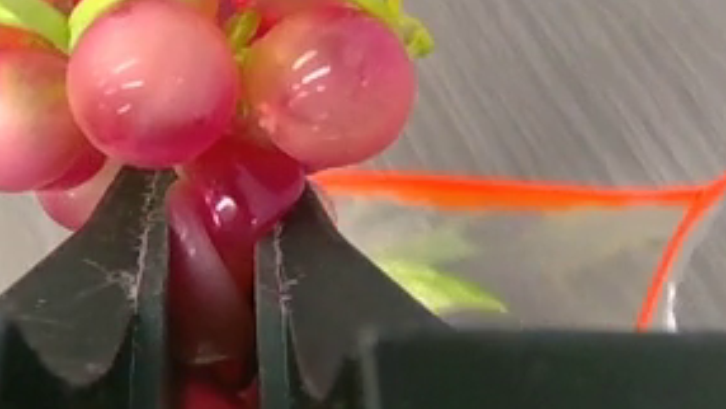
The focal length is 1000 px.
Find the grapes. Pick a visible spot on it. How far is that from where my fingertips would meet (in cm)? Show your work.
Where the fingertips would meet: pixel (221, 177), depth ≈ 14.9 cm
Grapes: pixel (161, 59), depth ≈ 10.9 cm
Forward = object depth - fingertip depth = 10.9 - 14.9 = -4.0 cm
Right of the fingertips ≈ -0.6 cm
Down from the fingertips ≈ -1.8 cm
Straight-line distance = √(forward² + right² + down²) = √((-4.0)² + (-0.6)² + (-1.8)²) = 4.4 cm
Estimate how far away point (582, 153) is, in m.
0.487
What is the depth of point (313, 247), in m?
0.104
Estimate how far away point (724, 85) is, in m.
0.488
